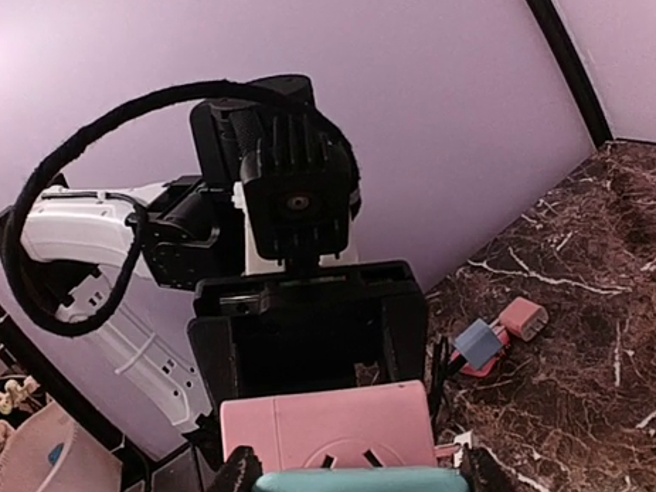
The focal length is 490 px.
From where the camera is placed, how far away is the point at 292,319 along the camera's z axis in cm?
20.8

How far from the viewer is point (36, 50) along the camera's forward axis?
566 millimetres

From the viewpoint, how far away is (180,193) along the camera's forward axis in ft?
1.120

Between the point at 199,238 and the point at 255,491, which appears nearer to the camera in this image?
the point at 255,491

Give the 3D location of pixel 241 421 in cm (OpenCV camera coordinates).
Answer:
(-2.6, 5.2, 13.7)

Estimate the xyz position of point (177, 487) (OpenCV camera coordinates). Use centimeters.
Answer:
(-23.7, 37.4, 67.0)

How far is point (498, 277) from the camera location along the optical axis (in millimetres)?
653

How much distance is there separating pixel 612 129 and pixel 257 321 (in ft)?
2.707

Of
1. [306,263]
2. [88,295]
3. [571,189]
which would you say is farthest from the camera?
[571,189]

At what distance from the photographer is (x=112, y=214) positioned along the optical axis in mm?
341

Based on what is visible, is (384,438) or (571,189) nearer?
(384,438)

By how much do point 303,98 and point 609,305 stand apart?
42.2 cm

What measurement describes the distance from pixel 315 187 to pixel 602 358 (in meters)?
0.411

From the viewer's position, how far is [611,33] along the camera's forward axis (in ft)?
2.032

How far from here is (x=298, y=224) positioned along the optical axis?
17.5 cm

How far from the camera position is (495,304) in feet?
1.996

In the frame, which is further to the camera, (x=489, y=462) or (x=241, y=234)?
(x=241, y=234)

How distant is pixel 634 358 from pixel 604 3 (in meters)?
0.531

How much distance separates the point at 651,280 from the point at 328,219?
0.460 meters

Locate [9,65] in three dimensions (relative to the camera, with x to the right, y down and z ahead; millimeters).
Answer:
(-462, -249, 561)

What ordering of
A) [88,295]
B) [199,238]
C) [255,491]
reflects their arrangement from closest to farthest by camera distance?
[255,491] < [199,238] < [88,295]

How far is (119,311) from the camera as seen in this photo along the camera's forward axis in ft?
1.563

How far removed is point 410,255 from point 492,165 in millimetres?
205
